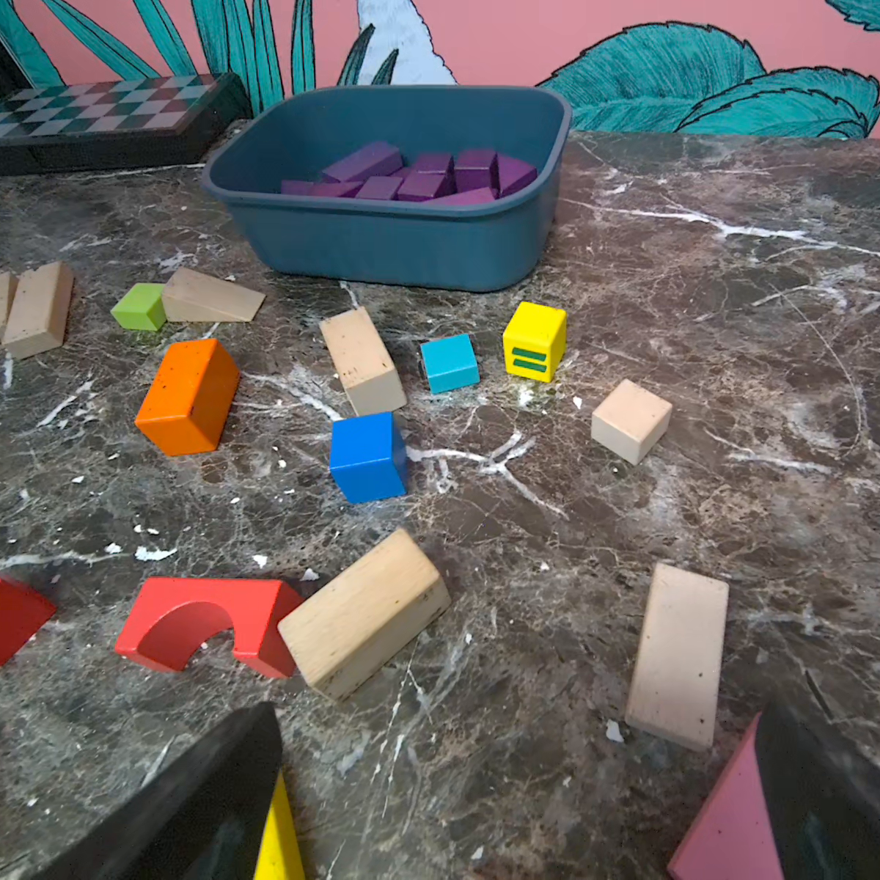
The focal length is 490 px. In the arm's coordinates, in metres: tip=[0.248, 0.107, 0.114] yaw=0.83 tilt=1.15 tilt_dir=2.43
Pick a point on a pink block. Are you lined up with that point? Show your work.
Pink block: pixel (728, 845)
Going straight down, the gripper lands at: (529, 806)
Offset right in the image ≈ 0.062 m
Offset up in the image ≈ -0.012 m
Image right, in the arm's axes = (cos(yaw), sin(yaw)) = (cos(0.83), sin(0.83)) = (0.675, 0.738)
Image up, in the arm's axes = (-sin(yaw), cos(yaw)) = (-0.738, 0.675)
Move = offset right · image right + offset up · image up = 0.062 · (0.675, 0.738) + (-0.012) · (-0.738, 0.675) = (0.051, 0.038) m
Target = tip + move = (0.248, 0.107) + (0.051, 0.038) = (0.299, 0.145) m
Distance to move = √(0.051² + 0.038²) = 0.064 m
Lined up (within 0.02 m)? 0.064 ≥ 0.02, so no
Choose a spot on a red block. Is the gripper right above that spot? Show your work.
Red block: pixel (185, 609)
Going straight down, the gripper lands at: (529, 806)
Offset right in the image ≈ -0.138 m
Offset up in the image ≈ 0.059 m
Image right, in the arm's axes = (cos(yaw), sin(yaw)) = (cos(0.83), sin(0.83)) = (0.675, 0.738)
Image up, in the arm's axes = (-sin(yaw), cos(yaw)) = (-0.738, 0.675)
Move = offset right · image right + offset up · image up = -0.138 · (0.675, 0.738) + 0.059 · (-0.738, 0.675) = (-0.137, -0.062) m
Target = tip + move = (0.248, 0.107) + (-0.137, -0.062) = (0.111, 0.045) m
Distance to move = √((-0.137)² + (-0.062)²) = 0.150 m
Lined up (within 0.02 m)? 0.150 ≥ 0.02, so no
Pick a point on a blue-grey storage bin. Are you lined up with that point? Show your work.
Blue-grey storage bin: pixel (391, 243)
Going straight down, the gripper lands at: (529, 806)
Offset right in the image ≈ -0.082 m
Offset up in the image ≈ 0.278 m
Image right, in the arm's axes = (cos(yaw), sin(yaw)) = (cos(0.83), sin(0.83)) = (0.675, 0.738)
Image up, in the arm's axes = (-sin(yaw), cos(yaw)) = (-0.738, 0.675)
Move = offset right · image right + offset up · image up = -0.082 · (0.675, 0.738) + 0.278 · (-0.738, 0.675) = (-0.261, 0.127) m
Target = tip + move = (0.248, 0.107) + (-0.261, 0.127) = (-0.013, 0.234) m
Distance to move = √((-0.261)² + 0.127²) = 0.290 m
Lined up (within 0.02 m)? 0.290 ≥ 0.02, so no
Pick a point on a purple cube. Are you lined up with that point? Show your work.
Purple cube: pixel (376, 160)
Going straight down, the gripper lands at: (529, 806)
Offset right in the image ≈ -0.116 m
Offset up in the image ≈ 0.406 m
Image right, in the arm's axes = (cos(yaw), sin(yaw)) = (cos(0.83), sin(0.83)) = (0.675, 0.738)
Image up, in the arm's axes = (-sin(yaw), cos(yaw)) = (-0.738, 0.675)
Move = offset right · image right + offset up · image up = -0.116 · (0.675, 0.738) + 0.406 · (-0.738, 0.675) = (-0.378, 0.188) m
Target = tip + move = (0.248, 0.107) + (-0.378, 0.188) = (-0.130, 0.295) m
Distance to move = √((-0.378)² + 0.188²) = 0.422 m
Lined up (within 0.02 m)? 0.422 ≥ 0.02, so no
